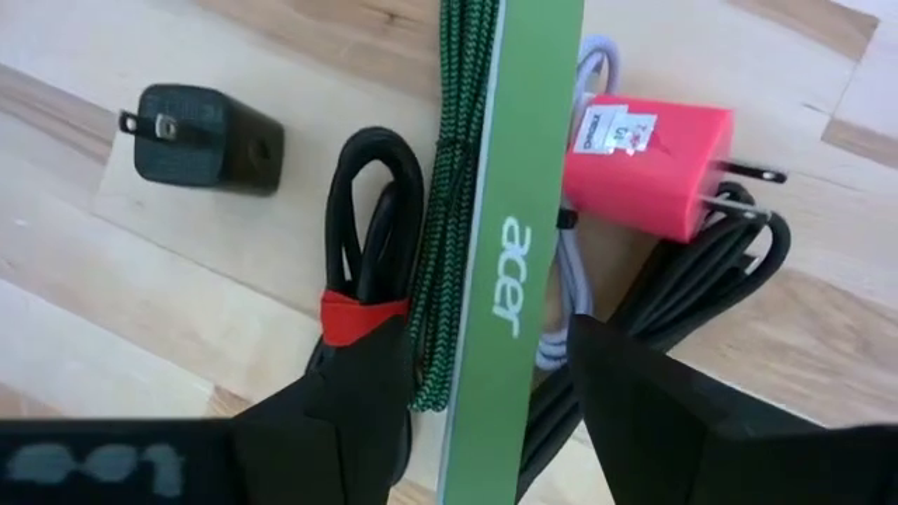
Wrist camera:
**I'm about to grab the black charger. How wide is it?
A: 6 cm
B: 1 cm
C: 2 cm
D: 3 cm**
D

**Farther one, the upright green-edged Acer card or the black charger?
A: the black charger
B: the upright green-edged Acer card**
A

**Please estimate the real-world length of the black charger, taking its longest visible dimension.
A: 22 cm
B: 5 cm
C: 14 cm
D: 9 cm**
B

